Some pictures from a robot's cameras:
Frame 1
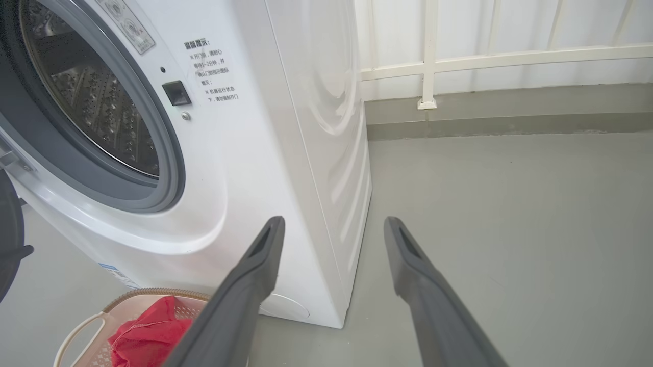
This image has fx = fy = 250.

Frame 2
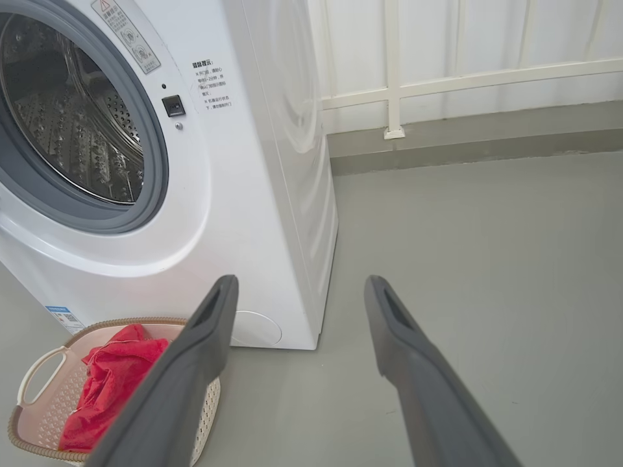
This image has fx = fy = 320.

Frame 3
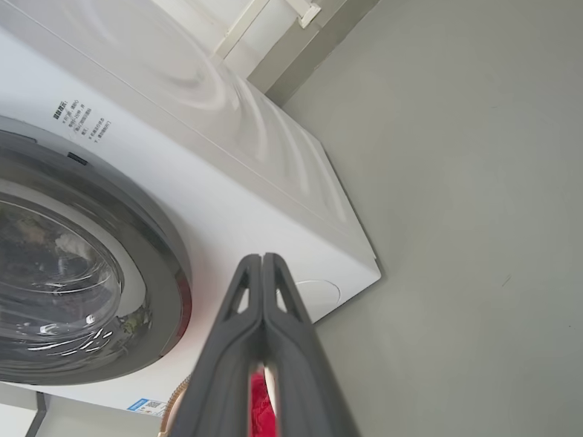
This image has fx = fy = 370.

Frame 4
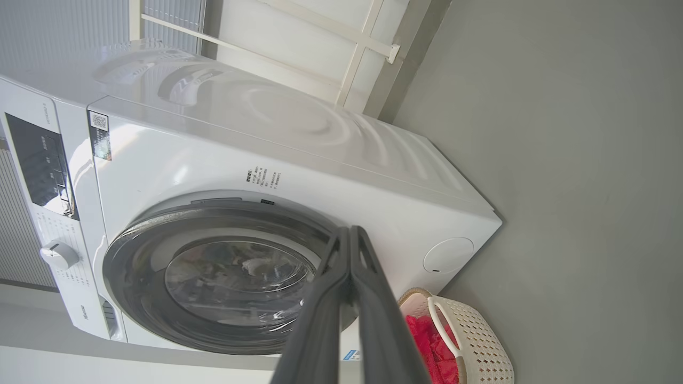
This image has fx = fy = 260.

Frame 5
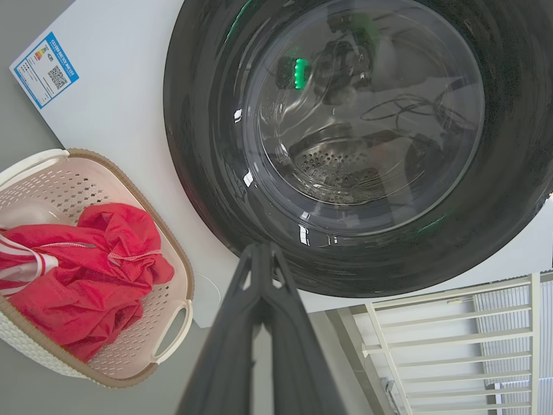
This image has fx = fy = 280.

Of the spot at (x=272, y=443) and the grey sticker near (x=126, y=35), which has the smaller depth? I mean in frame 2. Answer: grey sticker near (x=126, y=35)
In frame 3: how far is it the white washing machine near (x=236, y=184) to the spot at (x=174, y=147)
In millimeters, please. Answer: 77
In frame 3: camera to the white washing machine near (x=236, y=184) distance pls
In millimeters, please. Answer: 388
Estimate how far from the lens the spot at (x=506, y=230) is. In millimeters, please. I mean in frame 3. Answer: 465
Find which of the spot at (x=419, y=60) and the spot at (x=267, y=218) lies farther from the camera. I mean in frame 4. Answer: spot at (x=419, y=60)
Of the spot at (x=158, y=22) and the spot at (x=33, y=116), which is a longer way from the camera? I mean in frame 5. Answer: spot at (x=33, y=116)
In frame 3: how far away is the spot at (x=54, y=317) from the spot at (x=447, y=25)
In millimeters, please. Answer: 866
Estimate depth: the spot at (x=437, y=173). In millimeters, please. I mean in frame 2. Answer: 1020
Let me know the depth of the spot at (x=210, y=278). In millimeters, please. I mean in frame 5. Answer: 524
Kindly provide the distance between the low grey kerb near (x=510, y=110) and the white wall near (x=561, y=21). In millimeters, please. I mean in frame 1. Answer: 285
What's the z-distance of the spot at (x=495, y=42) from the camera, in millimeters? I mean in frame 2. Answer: 945
